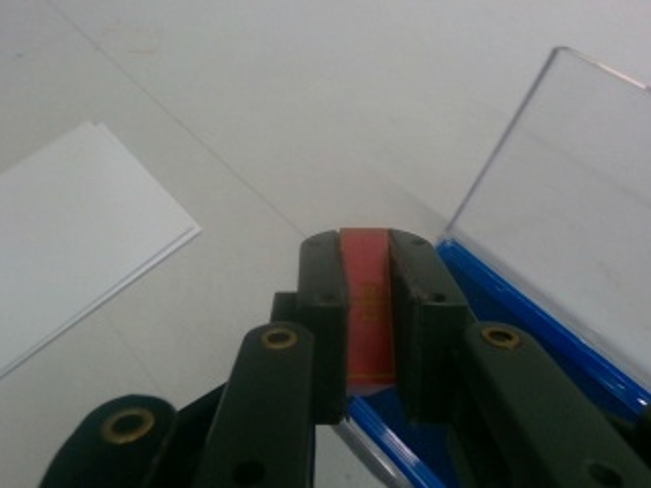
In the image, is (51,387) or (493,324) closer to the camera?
(493,324)

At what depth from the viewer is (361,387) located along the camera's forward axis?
0.298 feet

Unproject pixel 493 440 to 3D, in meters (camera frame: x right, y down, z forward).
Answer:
(0.023, 0.027, 0.061)

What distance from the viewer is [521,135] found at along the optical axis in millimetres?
242

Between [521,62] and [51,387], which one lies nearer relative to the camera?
[51,387]

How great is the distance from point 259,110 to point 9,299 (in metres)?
0.160

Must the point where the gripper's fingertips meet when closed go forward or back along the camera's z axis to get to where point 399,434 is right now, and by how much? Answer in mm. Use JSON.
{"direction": "forward", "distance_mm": 40}

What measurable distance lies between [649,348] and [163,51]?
0.314 m

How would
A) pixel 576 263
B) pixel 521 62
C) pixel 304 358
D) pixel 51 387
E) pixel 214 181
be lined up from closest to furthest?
pixel 304 358, pixel 51 387, pixel 576 263, pixel 214 181, pixel 521 62

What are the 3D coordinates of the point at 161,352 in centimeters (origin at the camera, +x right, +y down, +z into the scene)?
(-6.9, 4.6, 18.7)

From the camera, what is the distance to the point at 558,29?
28.9 centimetres

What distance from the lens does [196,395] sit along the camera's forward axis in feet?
0.581

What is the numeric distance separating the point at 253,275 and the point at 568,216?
0.154 metres

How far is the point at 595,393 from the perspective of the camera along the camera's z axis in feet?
0.518

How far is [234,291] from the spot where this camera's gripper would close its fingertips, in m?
0.101

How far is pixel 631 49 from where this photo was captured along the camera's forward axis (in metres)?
0.277

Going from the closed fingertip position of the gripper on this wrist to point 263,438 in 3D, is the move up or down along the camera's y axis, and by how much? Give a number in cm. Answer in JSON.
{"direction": "down", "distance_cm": 1.6}

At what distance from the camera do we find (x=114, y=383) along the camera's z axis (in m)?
0.181

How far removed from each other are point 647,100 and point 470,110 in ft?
0.333

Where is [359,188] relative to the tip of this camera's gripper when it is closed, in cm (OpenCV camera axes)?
(0.9, -3.5, 11.4)

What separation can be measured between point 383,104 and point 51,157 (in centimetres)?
19.0

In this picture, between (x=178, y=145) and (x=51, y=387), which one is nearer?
(x=51, y=387)

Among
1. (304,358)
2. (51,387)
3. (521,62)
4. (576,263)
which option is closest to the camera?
(304,358)

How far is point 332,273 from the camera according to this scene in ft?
0.293

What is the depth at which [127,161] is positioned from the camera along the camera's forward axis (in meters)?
0.241

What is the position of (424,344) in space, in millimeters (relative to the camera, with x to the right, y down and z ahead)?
(17, 17, 76)

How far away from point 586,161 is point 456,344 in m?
0.202
